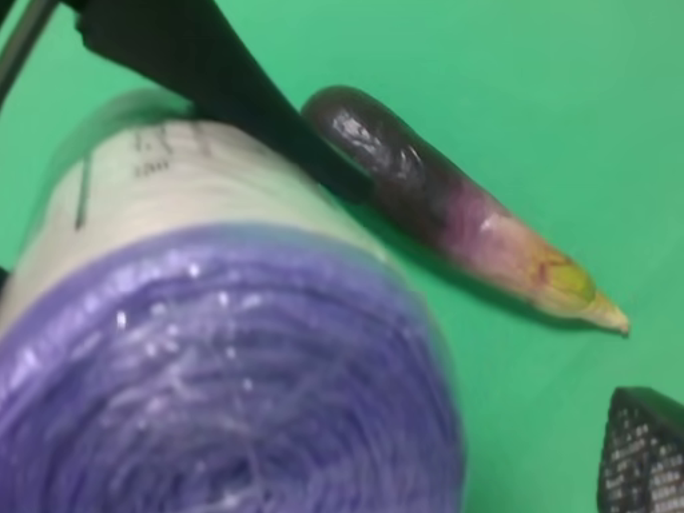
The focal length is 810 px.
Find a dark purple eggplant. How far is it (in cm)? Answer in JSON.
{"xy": [430, 181], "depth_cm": 35.7}
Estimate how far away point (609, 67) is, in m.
0.380
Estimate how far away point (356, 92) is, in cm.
37.8
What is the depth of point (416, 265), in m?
0.390
